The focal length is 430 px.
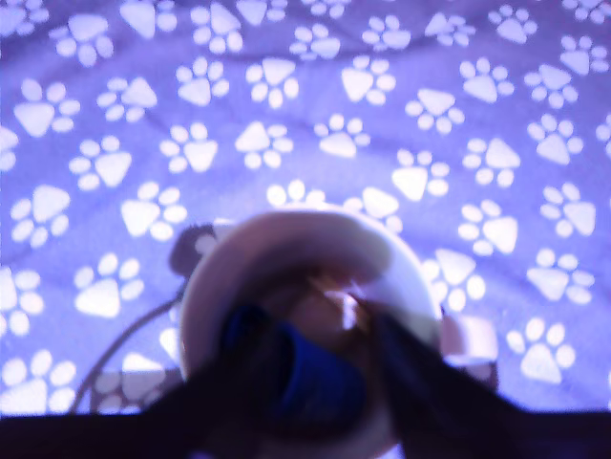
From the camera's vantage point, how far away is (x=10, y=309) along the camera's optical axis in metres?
0.21

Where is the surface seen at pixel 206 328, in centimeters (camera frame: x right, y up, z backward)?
(-3.4, -3.2, -14.5)

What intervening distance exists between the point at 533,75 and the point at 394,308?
205mm

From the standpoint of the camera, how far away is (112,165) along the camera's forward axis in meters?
0.24

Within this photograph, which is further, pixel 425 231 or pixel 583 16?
pixel 583 16

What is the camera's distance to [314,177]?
240 mm

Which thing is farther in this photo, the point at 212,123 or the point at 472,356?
the point at 212,123

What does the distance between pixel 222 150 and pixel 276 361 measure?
0.15m

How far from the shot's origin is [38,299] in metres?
0.21

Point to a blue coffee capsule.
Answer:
(315,379)

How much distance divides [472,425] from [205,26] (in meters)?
0.27

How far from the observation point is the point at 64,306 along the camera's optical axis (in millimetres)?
208

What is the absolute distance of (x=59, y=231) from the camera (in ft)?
0.73

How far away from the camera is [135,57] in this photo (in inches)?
10.15

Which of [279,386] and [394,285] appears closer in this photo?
[279,386]

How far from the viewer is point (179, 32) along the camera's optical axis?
0.26 m

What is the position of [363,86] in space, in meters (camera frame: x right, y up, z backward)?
(0.033, 0.090, -0.264)

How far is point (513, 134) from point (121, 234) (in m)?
0.23
